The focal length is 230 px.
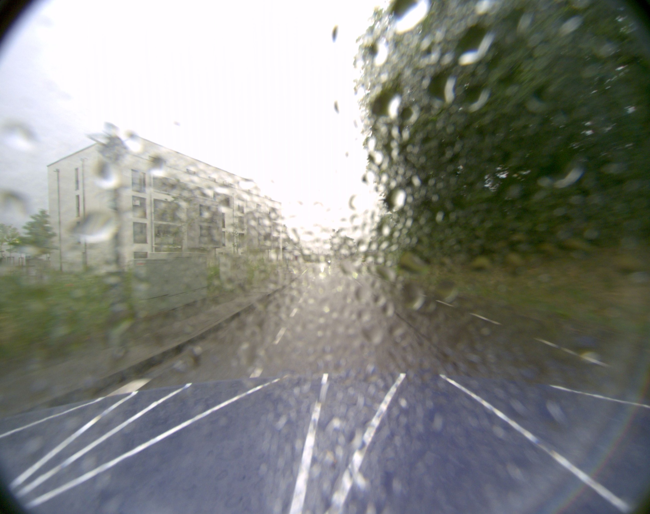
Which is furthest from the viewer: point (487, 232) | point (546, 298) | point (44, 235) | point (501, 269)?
point (44, 235)

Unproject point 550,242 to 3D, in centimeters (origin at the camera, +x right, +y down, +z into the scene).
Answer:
(820, -63, 837)

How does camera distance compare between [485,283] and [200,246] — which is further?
[200,246]

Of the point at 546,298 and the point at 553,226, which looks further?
the point at 553,226

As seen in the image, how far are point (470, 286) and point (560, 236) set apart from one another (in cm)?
338

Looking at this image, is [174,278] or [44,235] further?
[44,235]

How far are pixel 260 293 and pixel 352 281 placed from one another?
264 inches

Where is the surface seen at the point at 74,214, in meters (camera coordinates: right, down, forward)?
(-28.34, -5.05, 25.64)

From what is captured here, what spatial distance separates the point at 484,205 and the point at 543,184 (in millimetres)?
1920

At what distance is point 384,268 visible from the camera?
82.4 feet

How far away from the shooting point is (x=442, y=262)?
15495 millimetres

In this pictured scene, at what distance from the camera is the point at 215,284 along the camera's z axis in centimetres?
943

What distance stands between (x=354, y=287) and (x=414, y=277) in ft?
18.2

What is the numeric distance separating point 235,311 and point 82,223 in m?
30.1

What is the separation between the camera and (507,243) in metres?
10.3

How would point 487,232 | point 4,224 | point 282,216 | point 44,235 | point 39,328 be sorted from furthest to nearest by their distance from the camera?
point 282,216, point 4,224, point 44,235, point 487,232, point 39,328

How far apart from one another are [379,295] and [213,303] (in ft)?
22.5

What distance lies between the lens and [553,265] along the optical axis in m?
7.91

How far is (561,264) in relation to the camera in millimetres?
7672

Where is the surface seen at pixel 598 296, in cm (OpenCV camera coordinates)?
(668, 90, 559)

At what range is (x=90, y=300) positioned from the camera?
519 cm

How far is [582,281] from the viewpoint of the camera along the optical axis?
6.41m

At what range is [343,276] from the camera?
18.8 metres
